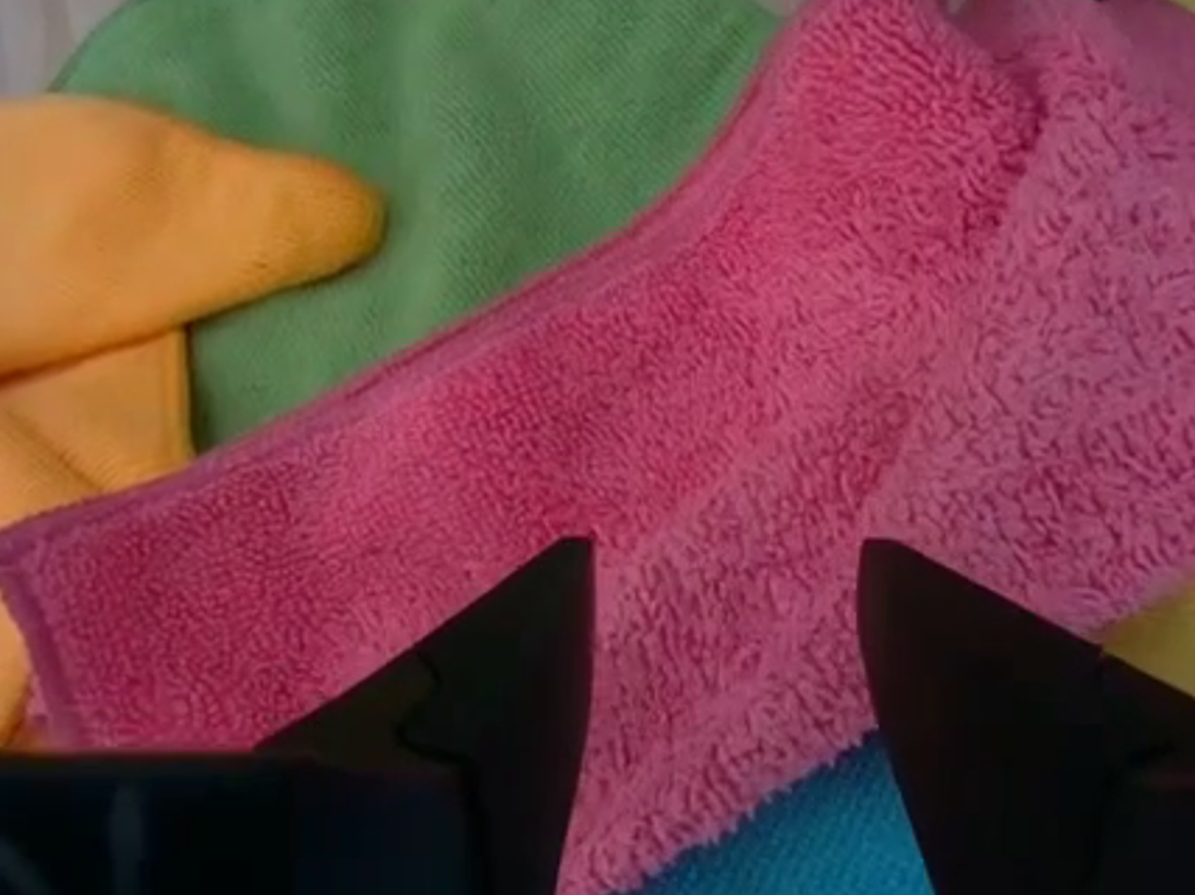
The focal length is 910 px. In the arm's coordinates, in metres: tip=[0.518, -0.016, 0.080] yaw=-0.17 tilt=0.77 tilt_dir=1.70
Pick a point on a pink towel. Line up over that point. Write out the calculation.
Pink towel: at (1076, 295)
Where the gripper would land: (799, 643)
Error right in the picture ≈ 0.050 m
Error up in the picture ≈ 0.055 m
Picture right, in the arm's axes = (cos(yaw), sin(yaw)) = (cos(-0.17), sin(-0.17)) = (0.986, -0.169)
Picture up, in the arm's axes = (-sin(yaw), cos(yaw)) = (0.169, 0.986)
Move = error right × picture right + error up × picture up = 0.050 × (0.986, -0.169) + 0.055 × (0.169, 0.986) = (0.059, 0.046) m
New position = tip + move = (0.518, -0.016) + (0.059, 0.046) = (0.577, 0.030) m
Distance to move = √(0.059² + 0.046²) = 0.075 m
Lined up to begin with (within 0.02 m)? 0.075 ≥ 0.02, so no
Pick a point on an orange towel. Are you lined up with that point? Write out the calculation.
Orange towel: at (4, 239)
Where the gripper would land: (799, 643)
Error right in the picture ≈ -0.194 m
Error up in the picture ≈ 0.106 m
Picture right, in the arm's axes = (cos(yaw), sin(yaw)) = (cos(-0.17), sin(-0.17)) = (0.986, -0.169)
Picture up, in the arm's axes = (-sin(yaw), cos(yaw)) = (0.169, 0.986)
Move = error right × picture right + error up × picture up = -0.194 × (0.986, -0.169) + 0.106 × (0.169, 0.986) = (-0.173, 0.137) m
New position = tip + move = (0.518, -0.016) + (-0.173, 0.137) = (0.345, 0.121) m
Distance to move = √((-0.173)² + 0.137²) = 0.221 m
Lined up (within 0.02 m)? 0.221 ≥ 0.02, so no
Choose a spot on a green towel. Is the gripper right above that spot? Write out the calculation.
Green towel: at (502, 60)
Where the gripper would land: (799, 643)
Error right in the picture ≈ -0.070 m
Error up in the picture ≈ 0.151 m
Picture right, in the arm's axes = (cos(yaw), sin(yaw)) = (cos(-0.17), sin(-0.17)) = (0.986, -0.169)
Picture up, in the arm's axes = (-sin(yaw), cos(yaw)) = (0.169, 0.986)
Move = error right × picture right + error up × picture up = -0.070 × (0.986, -0.169) + 0.151 × (0.169, 0.986) = (-0.044, 0.161) m
New position = tip + move = (0.518, -0.016) + (-0.044, 0.161) = (0.474, 0.145) m
Distance to move = √((-0.044)² + 0.161²) = 0.167 m
Lined up (within 0.02 m)? 0.167 ≥ 0.02, so no
